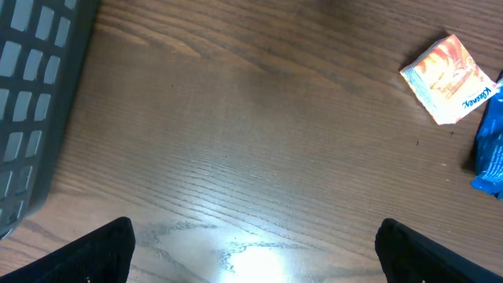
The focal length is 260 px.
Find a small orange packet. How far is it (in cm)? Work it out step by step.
Pixel: (448, 79)
Opposite edges: (425, 52), (471, 110)
Span in pixels = √((471 − 425)² + (110 − 52)²) = 74 px
True span ≈ 7.5 cm
Depth = focal length × true span / span in pixels = 260 × 7.5 / 74 = 26.4 cm
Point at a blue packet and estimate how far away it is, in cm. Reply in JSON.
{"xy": [491, 149], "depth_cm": 26.8}
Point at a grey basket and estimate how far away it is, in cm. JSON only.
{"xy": [39, 103], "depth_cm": 23.5}
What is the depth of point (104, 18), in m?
0.284
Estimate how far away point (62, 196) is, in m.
0.301
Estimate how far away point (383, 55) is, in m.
0.279
